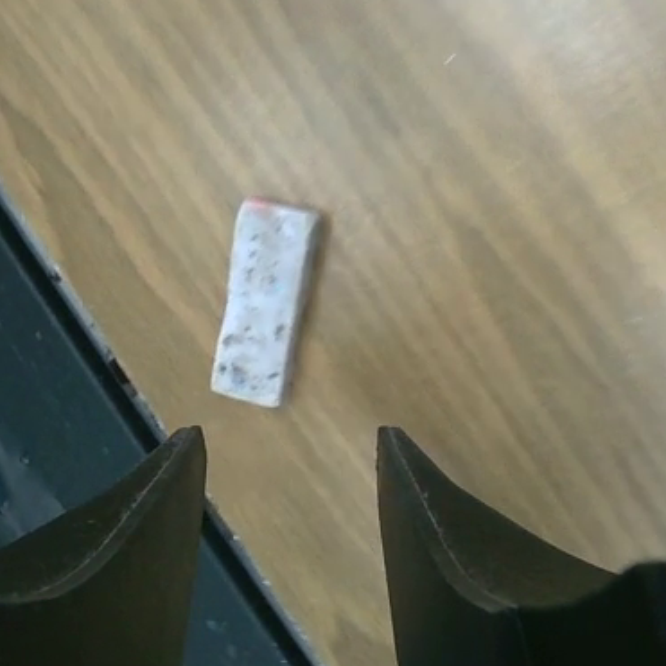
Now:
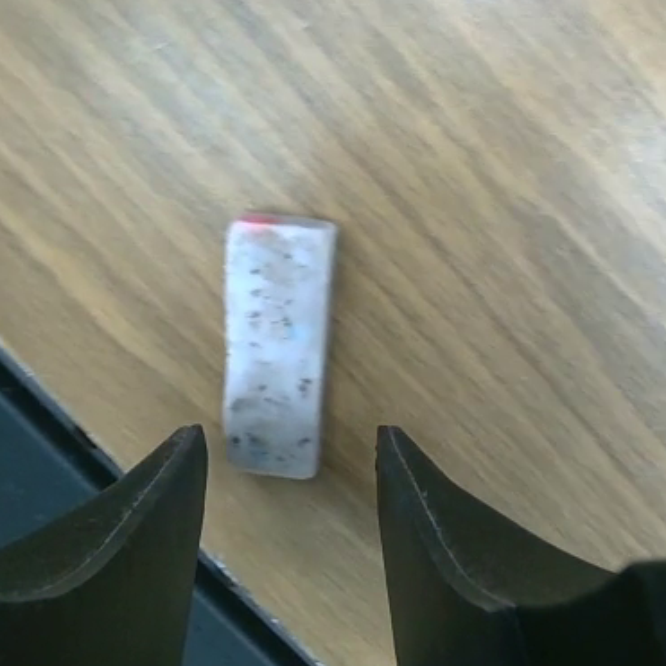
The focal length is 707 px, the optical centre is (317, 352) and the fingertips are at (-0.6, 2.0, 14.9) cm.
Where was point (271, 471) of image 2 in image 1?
[246, 397]
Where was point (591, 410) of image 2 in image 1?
[498, 385]
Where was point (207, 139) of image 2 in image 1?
[237, 141]
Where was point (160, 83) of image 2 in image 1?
[210, 97]
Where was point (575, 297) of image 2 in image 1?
[492, 292]
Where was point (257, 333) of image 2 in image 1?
[249, 285]
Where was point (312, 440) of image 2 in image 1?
[280, 375]
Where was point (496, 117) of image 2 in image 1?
[446, 147]
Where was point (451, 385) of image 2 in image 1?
[393, 351]
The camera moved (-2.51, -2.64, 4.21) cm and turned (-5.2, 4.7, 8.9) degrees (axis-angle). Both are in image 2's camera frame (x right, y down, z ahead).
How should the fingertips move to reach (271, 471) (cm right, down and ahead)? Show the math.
In image 1: (246, 397)
Lens distortion: small
Corrected for the turn = (246, 397) rotated by (5.2, -4.7, -8.9) degrees = (190, 348)
Shift in y = 348 - 471 = -123 px
Pixels from centre = 348 - 352 = -4 px
Depth = (focal length * move down - pixels from centre * move ahead) / shift = (707 * (-2.64) - (-4) * 4.21) / (-123) = (-1866.48 - (-16.84)) / (-123) = -1849.64 / (-123) = 15.0 cm
Right of the camera = (x - centre x) * depth / focal length = (271 - 317) * 15.0 / 707 = -1.0 cm
Down from the camera = (y - centre y) * depth / focal length = (471 - 352) * 15.0 / 707 = 2.5 cm
Offset = (right, down, depth) - fingertips = (-1.0, 2.5, 15.0) - (-0.6, 2.0, 14.9) = (-0.4, 0.5, 0.1) cm
Is that point where the fingertips would close? yes
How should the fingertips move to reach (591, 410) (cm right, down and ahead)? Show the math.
In image 1: (498, 385)
Lens distortion: small
Corrected for the turn = (498, 385) rotated by (5.2, -4.7, -8.9) degrees = (436, 297)
Shift in x = 436 - 591 = -155 px
Pixels from centre = 436 - 317 = 119 px
Depth = (focal length * move right - pixels from centre * move ahead) / shift = (707 * (-2.51) - 119 * 4.21) / (-155) = (-1774.57 - 500.99) / (-155) = -2275.56 / (-155) = 14.7 cm
Right of the camera = (x - centre x) * depth / focal length = (591 - 317) * 14.7 / 707 = 5.7 cm
Down from the camera = (y - centre y) * depth / focal length = (410 - 352) * 14.7 / 707 = 1.2 cm
Offset = (right, down, depth) - fingertips = (5.7, 1.2, 14.7) - (-0.6, 2.0, 14.9) = (6.3, -0.8, -0.2) cm
Is that point where the fingertips would close? no
